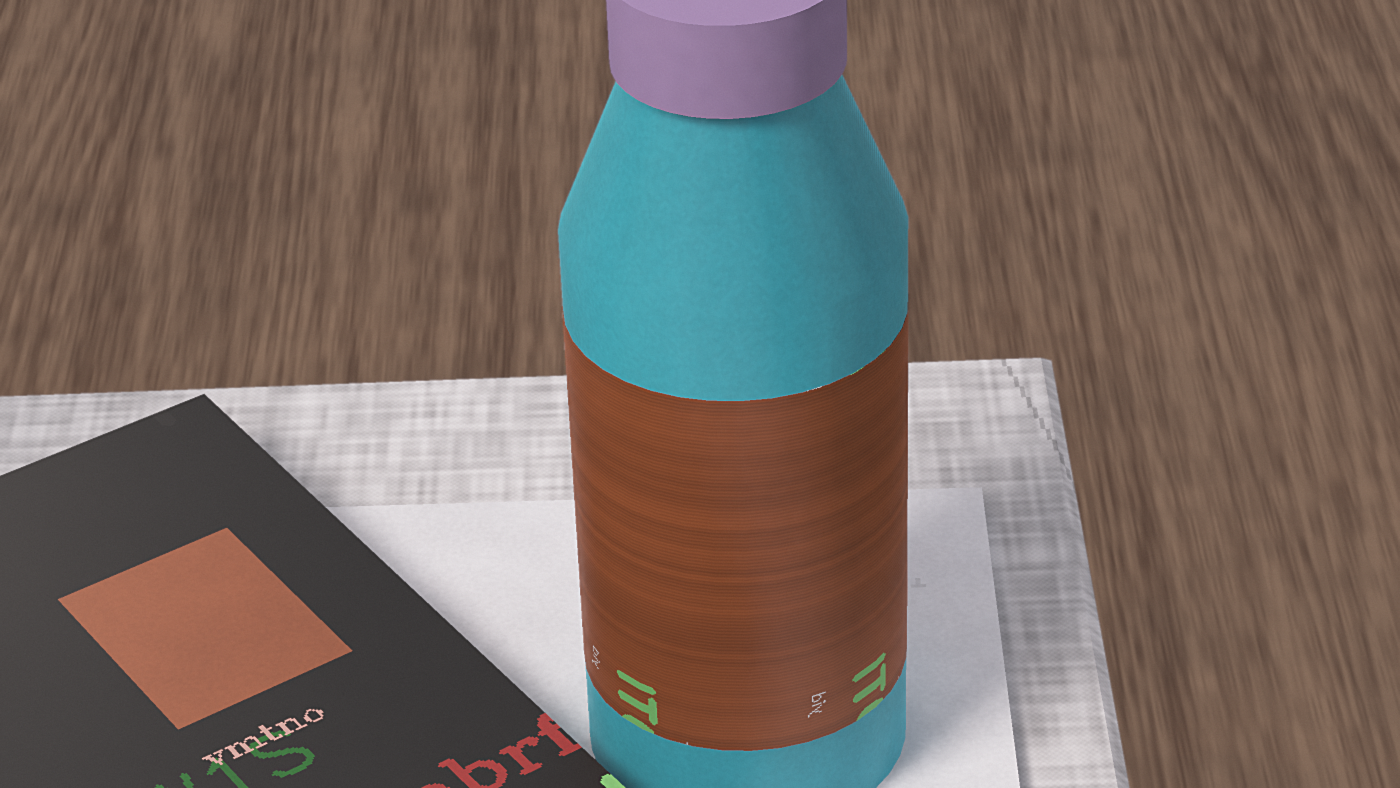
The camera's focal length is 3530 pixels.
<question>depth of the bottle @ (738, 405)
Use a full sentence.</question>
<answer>The camera is separated from the bottle @ (738, 405) by 0.448 meters.</answer>
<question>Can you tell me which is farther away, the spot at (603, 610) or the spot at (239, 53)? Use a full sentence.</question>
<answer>Between the spot at (239, 53) and the spot at (603, 610), the one that lies farther from the camera is the spot at (239, 53).</answer>
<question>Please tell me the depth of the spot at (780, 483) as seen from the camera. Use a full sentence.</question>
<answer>The spot at (780, 483) sits 0.456 meters from the camera.</answer>
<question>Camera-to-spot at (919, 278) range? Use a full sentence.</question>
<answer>The photo places the spot at (919, 278) at a depth of 1.993 meters.</answer>
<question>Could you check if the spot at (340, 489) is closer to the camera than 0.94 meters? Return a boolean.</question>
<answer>true</answer>
